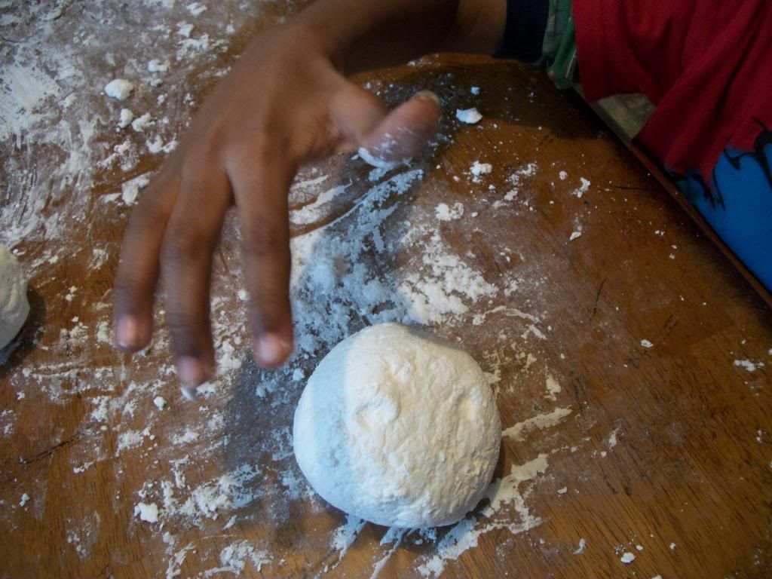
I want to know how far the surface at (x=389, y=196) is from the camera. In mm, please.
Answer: 355 mm
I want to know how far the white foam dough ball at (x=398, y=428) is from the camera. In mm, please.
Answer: 277 mm
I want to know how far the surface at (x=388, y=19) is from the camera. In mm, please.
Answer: 296 mm
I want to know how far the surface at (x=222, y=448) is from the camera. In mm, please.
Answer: 318 mm
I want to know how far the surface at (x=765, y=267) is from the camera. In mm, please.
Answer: 322 mm
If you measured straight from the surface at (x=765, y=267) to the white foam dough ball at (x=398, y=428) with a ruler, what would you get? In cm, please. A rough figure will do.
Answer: 18 cm
